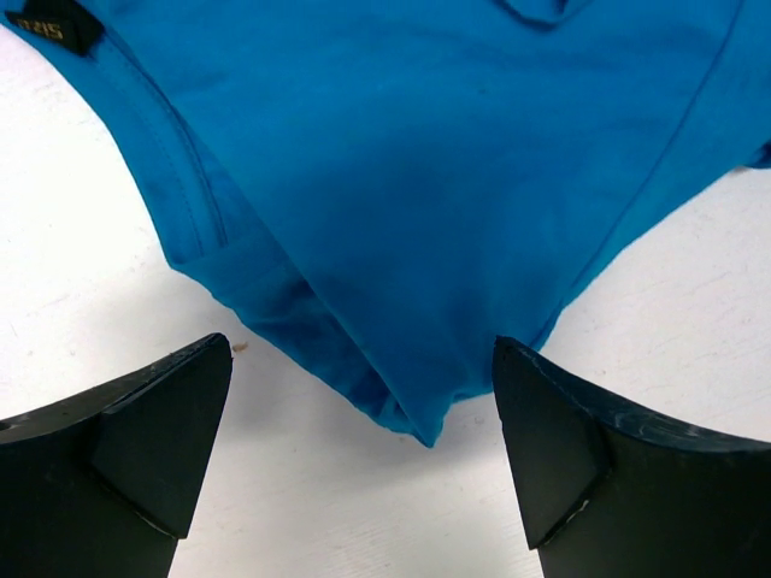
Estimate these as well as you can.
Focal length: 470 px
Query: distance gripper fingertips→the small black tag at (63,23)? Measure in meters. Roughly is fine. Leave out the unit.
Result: 0.12
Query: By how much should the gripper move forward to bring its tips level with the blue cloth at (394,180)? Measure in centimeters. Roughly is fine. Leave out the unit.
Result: 5
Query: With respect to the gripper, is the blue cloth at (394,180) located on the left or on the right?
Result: right
